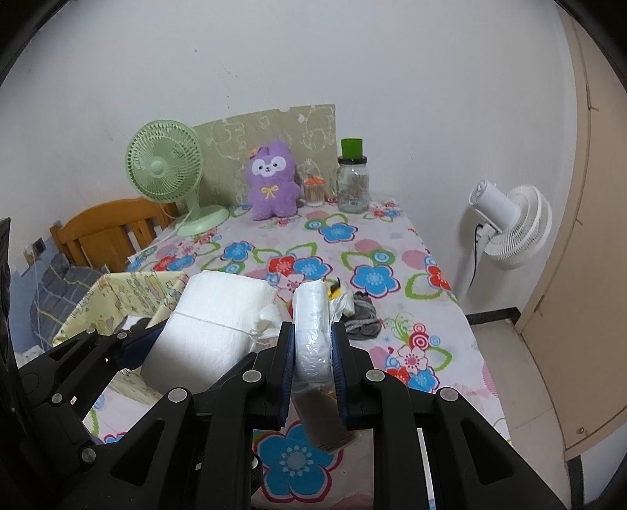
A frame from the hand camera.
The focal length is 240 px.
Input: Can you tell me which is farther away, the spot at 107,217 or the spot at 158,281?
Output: the spot at 107,217
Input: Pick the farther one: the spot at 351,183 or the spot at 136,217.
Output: the spot at 136,217
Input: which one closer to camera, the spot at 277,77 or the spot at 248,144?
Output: the spot at 277,77
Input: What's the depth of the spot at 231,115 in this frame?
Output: around 57.3cm
